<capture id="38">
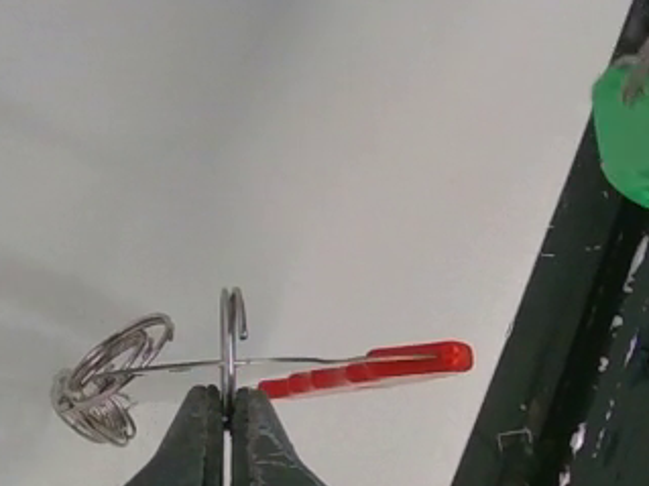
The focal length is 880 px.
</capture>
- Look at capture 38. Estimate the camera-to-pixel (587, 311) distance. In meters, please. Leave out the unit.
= 0.35
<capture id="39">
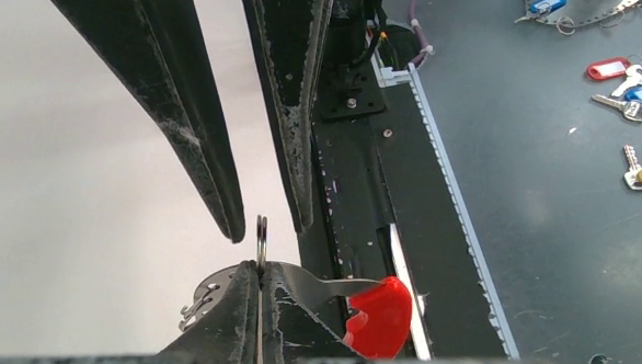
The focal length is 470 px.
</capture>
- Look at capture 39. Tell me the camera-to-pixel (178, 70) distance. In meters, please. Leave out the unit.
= 0.09
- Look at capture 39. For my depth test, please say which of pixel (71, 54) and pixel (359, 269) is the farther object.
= pixel (71, 54)
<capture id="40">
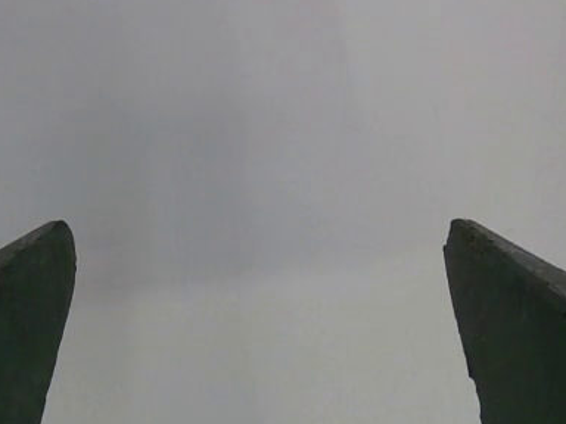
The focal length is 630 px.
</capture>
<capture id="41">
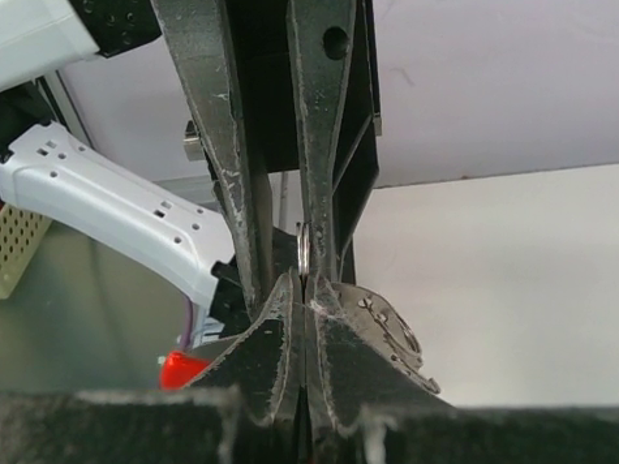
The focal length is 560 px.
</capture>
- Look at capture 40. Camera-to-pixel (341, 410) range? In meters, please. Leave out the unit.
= 0.23
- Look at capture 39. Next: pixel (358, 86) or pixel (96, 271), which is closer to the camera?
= pixel (96, 271)
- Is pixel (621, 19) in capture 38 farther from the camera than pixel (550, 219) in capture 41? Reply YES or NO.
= NO
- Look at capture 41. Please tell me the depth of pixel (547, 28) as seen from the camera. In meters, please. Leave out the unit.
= 0.63
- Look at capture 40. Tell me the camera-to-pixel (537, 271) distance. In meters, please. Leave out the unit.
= 0.11
